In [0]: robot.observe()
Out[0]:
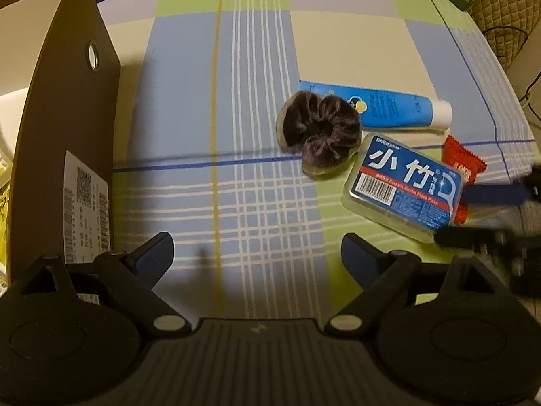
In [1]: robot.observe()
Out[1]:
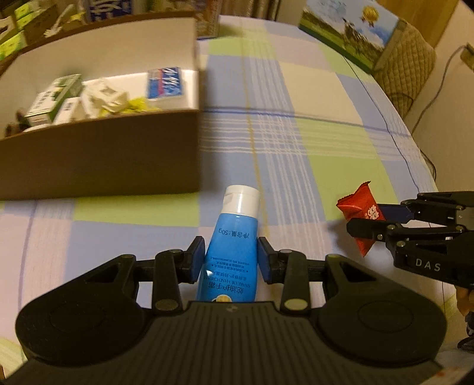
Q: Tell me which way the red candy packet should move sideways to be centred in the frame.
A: Left.
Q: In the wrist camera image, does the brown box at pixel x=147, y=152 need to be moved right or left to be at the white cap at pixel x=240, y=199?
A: Right.
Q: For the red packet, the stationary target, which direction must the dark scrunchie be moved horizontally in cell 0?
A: Right.
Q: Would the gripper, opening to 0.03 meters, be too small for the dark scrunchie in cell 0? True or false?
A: True.
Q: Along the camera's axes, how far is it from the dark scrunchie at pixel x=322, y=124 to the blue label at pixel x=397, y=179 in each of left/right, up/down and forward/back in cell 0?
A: 0.050 meters to the right / 0.038 meters down / 0.017 meters back.
